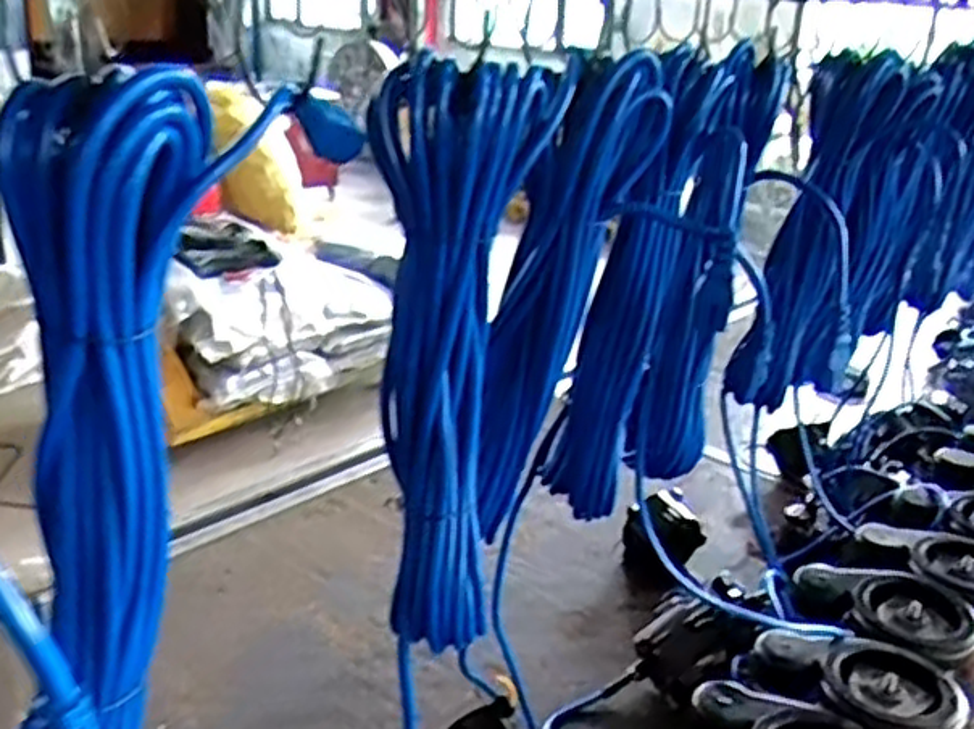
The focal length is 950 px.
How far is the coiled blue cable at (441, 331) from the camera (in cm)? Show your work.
Opposite edges: (495, 61), (399, 639)
Actual size ≈ 32.4 cm
Size in pixels = √((495 - 399)² + (639 - 61)²) = 586 px
Depth = focal length · actual size / size in pixels = 950 · 32.4 / 586 = 52.5 cm
